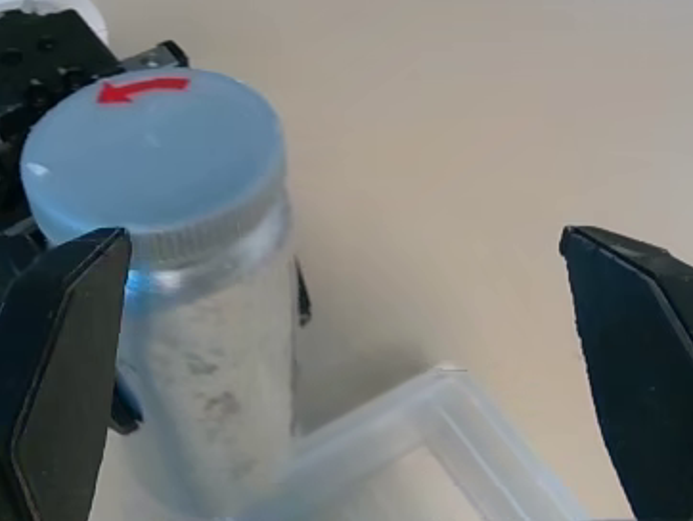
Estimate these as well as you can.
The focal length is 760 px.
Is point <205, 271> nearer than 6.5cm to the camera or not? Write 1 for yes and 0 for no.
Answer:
0
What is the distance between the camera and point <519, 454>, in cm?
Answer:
Approx. 28.6cm.
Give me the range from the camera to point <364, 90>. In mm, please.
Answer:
Approx. 454mm.
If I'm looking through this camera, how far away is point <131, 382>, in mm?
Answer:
Approx. 166mm.
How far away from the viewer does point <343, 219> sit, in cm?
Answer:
Approx. 38.2cm.
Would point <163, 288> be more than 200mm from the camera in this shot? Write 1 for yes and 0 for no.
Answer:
0
